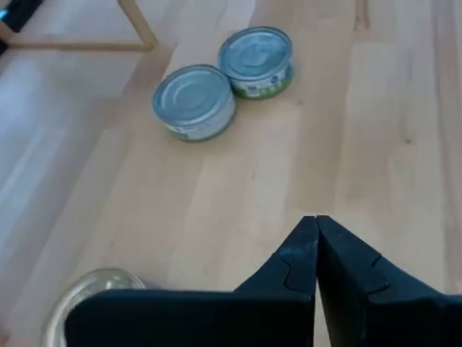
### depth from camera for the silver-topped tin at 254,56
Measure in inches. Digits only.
13.7

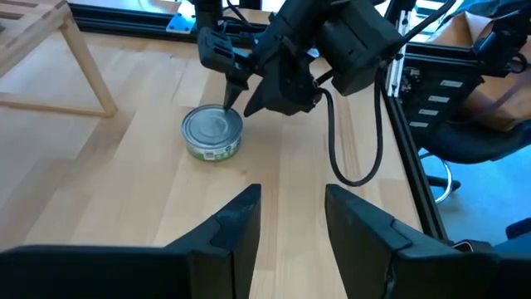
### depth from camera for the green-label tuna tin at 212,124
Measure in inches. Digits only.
15.0

